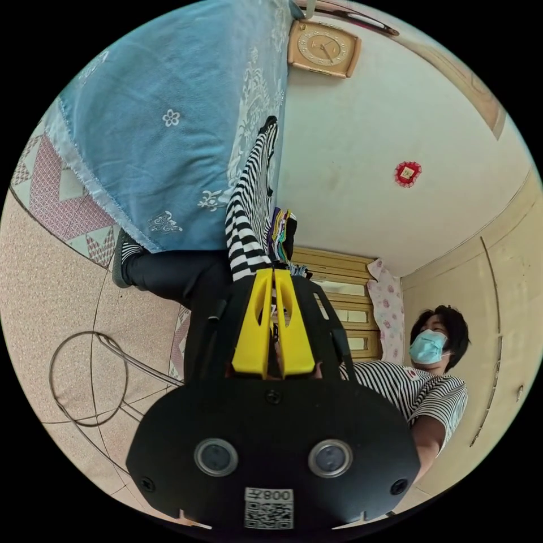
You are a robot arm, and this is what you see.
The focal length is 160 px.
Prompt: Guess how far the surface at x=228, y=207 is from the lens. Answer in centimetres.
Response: 29.3

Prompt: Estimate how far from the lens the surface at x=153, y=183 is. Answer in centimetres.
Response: 20.5

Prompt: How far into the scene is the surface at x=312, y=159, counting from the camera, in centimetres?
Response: 108.7

